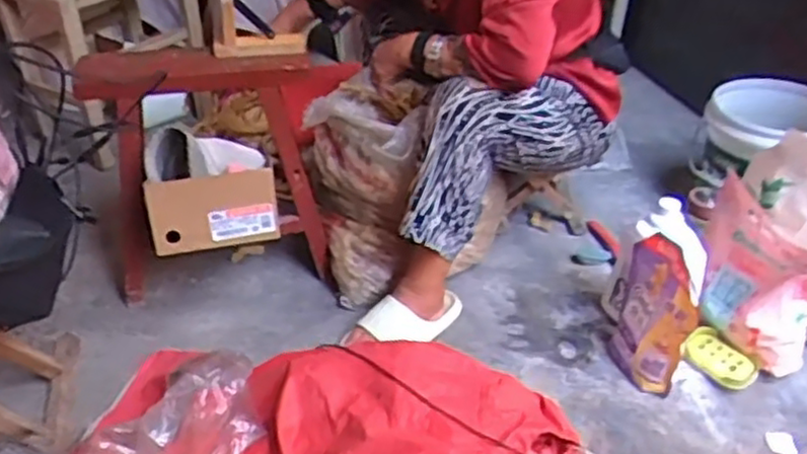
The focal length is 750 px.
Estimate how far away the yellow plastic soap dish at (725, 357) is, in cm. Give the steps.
Edges: (689, 335), (750, 385)
Physical size: about 13.5 cm
Size in the image = sqrt((750 - 689)^2 + (385 - 335)^2) = 79 px
Depth = focal length * physical size / size in the image = 750 * 13.5 / 79 = 128.2 cm
